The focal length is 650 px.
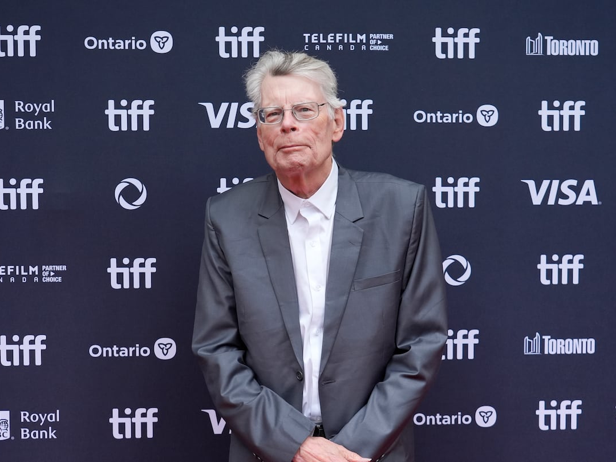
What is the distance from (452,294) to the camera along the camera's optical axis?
255cm

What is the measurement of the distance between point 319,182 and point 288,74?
12.4 inches

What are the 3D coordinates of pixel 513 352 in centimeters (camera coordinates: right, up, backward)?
(82, -49, -257)

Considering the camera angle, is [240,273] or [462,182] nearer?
[240,273]

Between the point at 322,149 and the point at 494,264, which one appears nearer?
the point at 322,149

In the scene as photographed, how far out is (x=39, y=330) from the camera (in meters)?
2.52

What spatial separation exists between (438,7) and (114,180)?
142 centimetres

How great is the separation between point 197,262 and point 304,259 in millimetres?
801

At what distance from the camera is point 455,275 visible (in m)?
2.54

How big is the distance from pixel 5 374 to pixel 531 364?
6.80 feet

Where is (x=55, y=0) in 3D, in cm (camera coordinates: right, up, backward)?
(-96, 88, -247)

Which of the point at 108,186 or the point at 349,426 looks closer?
the point at 349,426

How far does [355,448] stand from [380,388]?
0.17 meters

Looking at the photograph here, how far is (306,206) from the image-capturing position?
1.85 meters

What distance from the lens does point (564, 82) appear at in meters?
2.52

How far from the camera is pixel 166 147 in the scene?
2490 mm

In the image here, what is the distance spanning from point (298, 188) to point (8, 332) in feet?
4.62

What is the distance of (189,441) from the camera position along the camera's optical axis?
2.56 meters

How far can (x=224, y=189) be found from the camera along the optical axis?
2.52 m

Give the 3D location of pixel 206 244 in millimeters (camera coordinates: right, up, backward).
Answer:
(-295, -41, -1885)

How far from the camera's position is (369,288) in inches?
70.7
